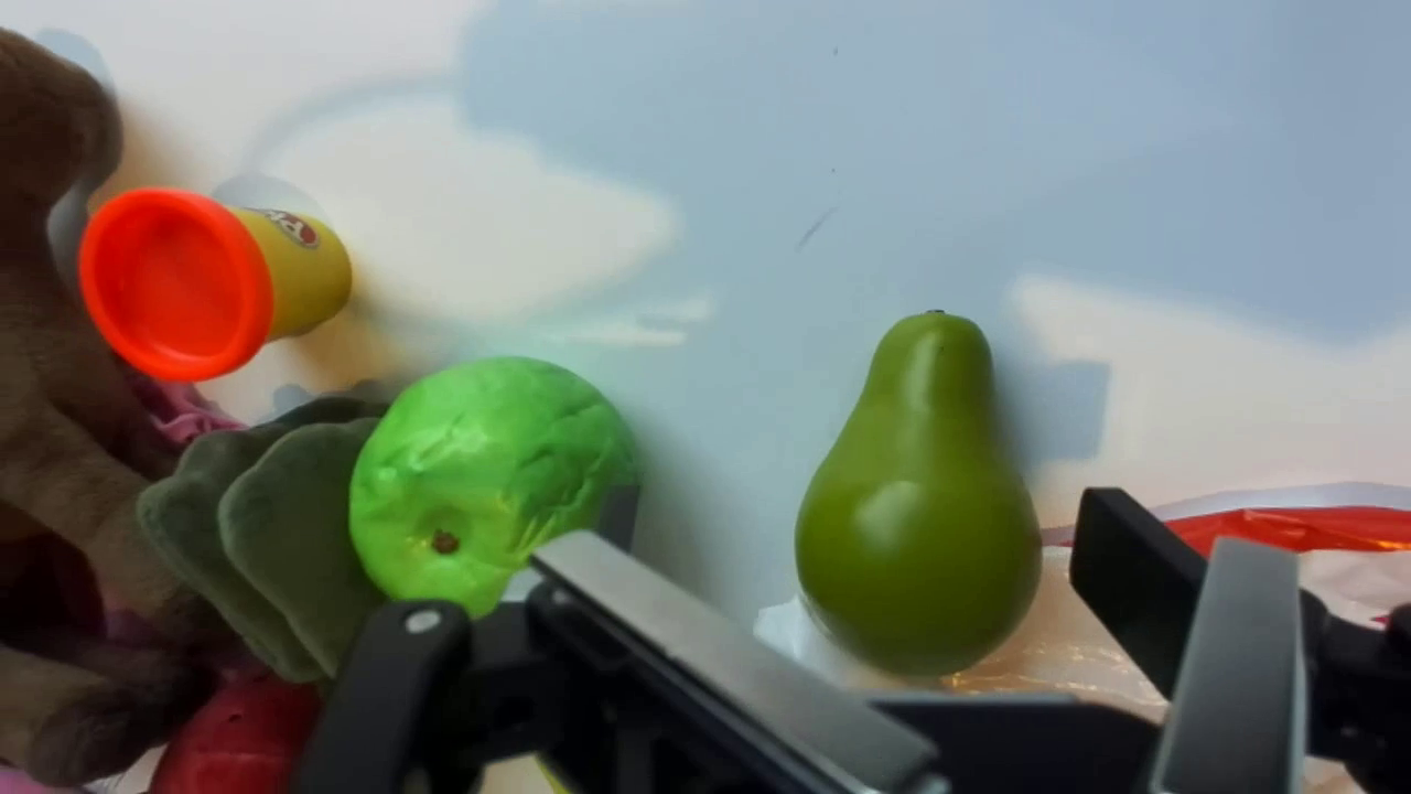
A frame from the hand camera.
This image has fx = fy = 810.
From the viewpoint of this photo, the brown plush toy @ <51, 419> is 23.1 cm away.
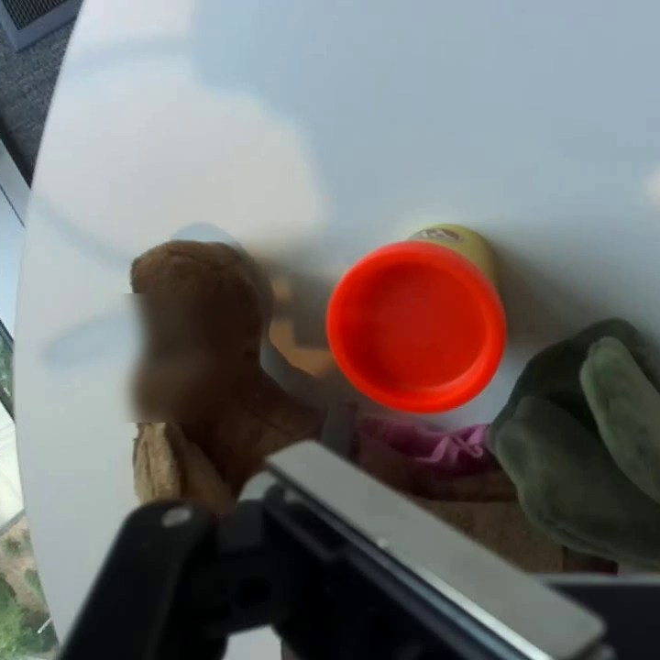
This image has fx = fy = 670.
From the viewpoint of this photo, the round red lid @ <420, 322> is 19.5 cm away.
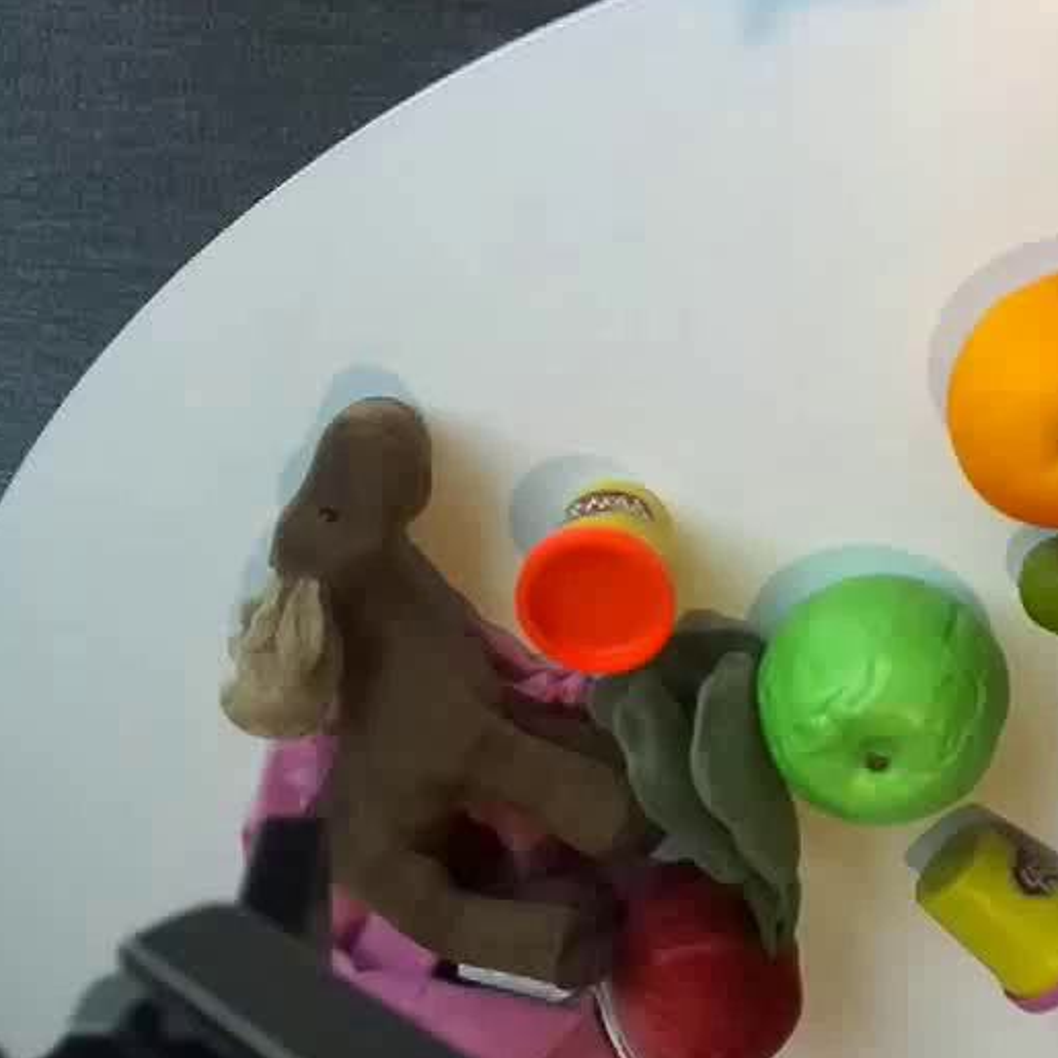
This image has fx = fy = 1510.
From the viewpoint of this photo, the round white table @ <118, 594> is 59.1 cm away.
